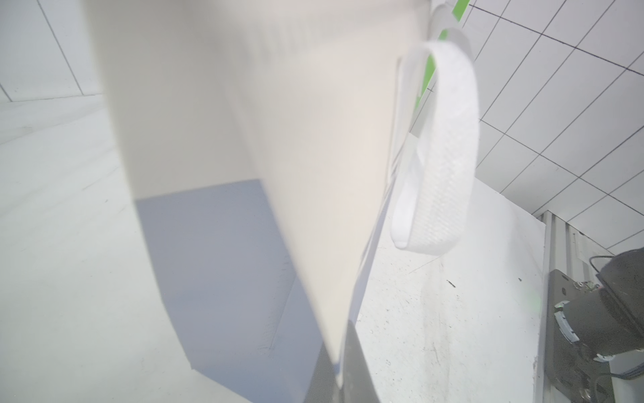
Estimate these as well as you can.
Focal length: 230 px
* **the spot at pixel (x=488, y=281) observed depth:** 13.1 inches
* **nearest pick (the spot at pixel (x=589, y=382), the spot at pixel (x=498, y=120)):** the spot at pixel (x=589, y=382)
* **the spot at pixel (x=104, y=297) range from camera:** 7.7 inches
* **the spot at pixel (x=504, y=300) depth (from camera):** 12.5 inches
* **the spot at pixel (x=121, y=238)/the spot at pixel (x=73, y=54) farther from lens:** the spot at pixel (x=73, y=54)
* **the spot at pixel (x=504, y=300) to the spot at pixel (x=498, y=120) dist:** 15.0 inches
